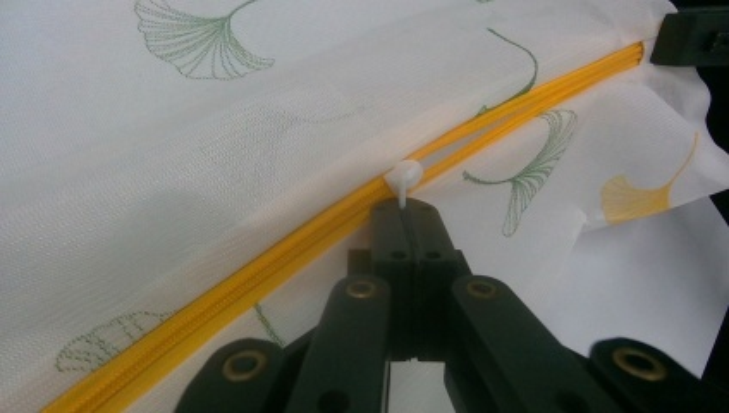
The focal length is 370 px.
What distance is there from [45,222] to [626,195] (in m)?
0.219

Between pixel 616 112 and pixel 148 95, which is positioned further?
pixel 616 112

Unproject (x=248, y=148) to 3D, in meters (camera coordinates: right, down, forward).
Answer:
(-0.034, -0.017, 0.112)

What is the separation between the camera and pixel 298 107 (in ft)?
0.411

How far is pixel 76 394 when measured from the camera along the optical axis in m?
0.083

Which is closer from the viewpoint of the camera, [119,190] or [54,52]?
[119,190]

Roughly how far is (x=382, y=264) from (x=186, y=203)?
0.181ft

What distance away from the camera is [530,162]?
16.3 centimetres

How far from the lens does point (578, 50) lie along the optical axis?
170 mm

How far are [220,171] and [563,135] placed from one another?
0.486 feet

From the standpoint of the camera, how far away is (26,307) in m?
0.084

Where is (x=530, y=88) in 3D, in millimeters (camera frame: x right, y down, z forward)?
(73, -51, 161)

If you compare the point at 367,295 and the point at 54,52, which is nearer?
the point at 367,295

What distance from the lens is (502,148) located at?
0.153m

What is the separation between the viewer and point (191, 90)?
0.423ft

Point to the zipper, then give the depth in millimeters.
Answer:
[260, 258], 104 millimeters

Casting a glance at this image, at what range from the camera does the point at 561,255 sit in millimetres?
177

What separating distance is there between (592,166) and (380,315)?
0.158 meters
